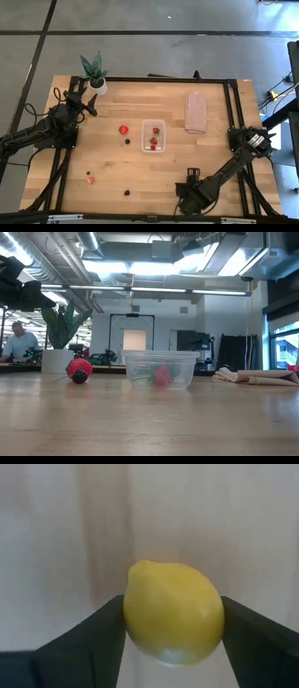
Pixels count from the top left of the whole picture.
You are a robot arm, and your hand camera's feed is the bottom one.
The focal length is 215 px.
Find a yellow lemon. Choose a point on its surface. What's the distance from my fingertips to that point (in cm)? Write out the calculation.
Where the fingertips would meet: at (177, 607), depth ≈ 10.9 cm
Yellow lemon: at (173, 612), depth ≈ 8.8 cm
Forward = object depth - fingertip depth = 8.8 - 10.9 = -2.1 cm
Right of the fingertips ≈ -0.3 cm
Down from the fingertips ≈ -0.1 cm
Total distance = √(forward² + right² + down²) = √((-2.1)² + (-0.3)² + (-0.1)²) = 2.1 cm
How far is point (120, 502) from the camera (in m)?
0.107
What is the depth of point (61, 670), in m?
0.044
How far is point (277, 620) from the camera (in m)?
0.138
